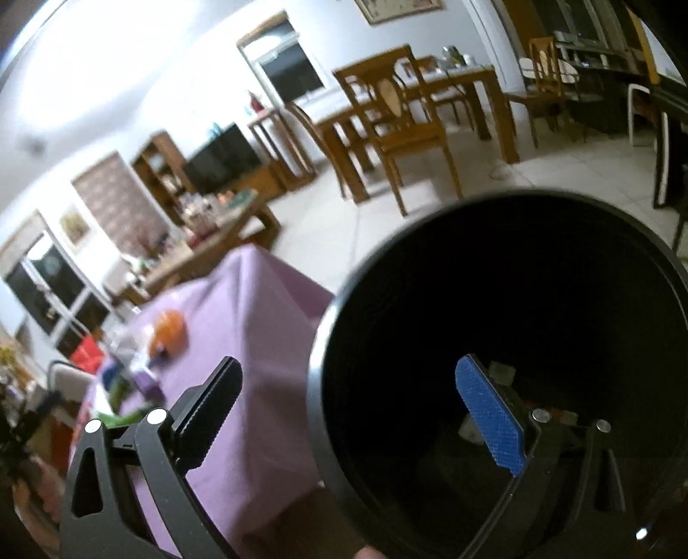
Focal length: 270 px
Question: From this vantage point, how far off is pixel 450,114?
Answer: 2.61 meters

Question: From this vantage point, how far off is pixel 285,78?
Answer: 2.61 meters

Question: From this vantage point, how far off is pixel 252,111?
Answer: 2.81 meters

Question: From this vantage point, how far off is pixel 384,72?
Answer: 1.00 meters

